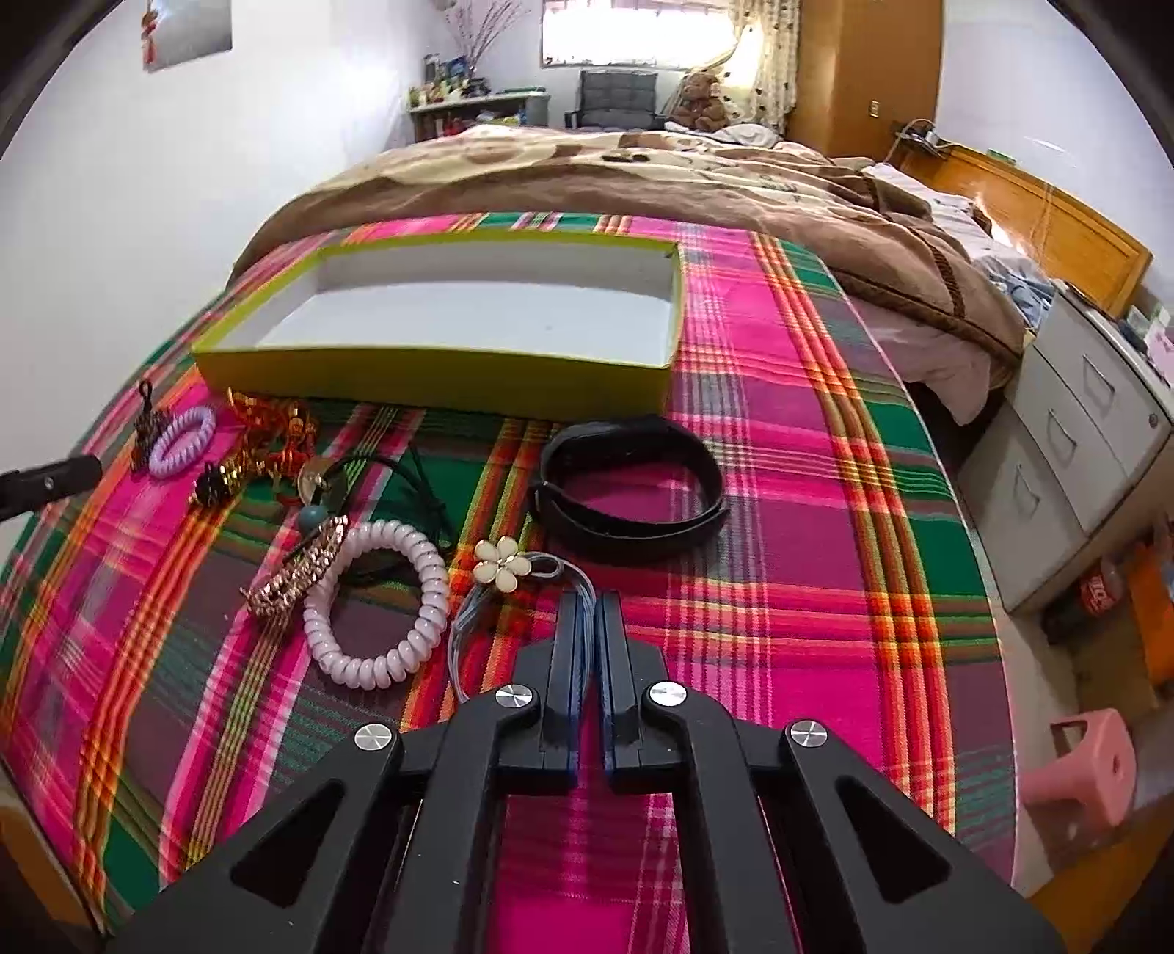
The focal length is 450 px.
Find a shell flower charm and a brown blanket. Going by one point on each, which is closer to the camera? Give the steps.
Shell flower charm: at (499, 568), depth ≈ 13.5 cm
Brown blanket: at (874, 233), depth ≈ 65.8 cm
Depths: 13.5 < 65.8
Closer to the camera: shell flower charm
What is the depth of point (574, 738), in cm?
6.9
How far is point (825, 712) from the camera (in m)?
0.108
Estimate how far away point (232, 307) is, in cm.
30.0
